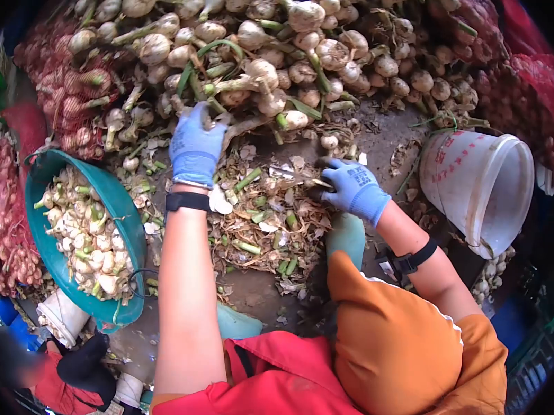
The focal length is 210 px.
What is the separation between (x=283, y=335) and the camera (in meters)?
0.28

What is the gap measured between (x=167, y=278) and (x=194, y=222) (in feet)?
0.28

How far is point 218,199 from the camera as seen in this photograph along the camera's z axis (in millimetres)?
437

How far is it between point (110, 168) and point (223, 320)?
545 millimetres

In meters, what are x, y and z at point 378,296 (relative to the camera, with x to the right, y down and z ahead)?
(0.130, 0.112, 0.230)

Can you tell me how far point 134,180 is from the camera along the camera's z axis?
45.1 centimetres

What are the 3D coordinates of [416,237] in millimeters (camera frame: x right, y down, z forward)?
(226, 49, 289)

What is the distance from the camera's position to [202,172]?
0.28 m

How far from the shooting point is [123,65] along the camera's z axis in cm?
28.4

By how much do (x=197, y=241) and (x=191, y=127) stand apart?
0.521 feet

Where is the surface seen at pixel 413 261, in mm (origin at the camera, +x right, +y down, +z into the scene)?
(225, 88, 289)

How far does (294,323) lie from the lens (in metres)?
0.63

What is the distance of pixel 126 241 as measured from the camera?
33.5cm

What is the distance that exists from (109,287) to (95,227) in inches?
5.45

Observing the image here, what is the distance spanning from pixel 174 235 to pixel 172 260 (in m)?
0.03

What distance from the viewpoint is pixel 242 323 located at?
1.872 ft

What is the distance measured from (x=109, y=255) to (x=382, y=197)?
0.58 meters

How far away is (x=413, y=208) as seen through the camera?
49.1 centimetres
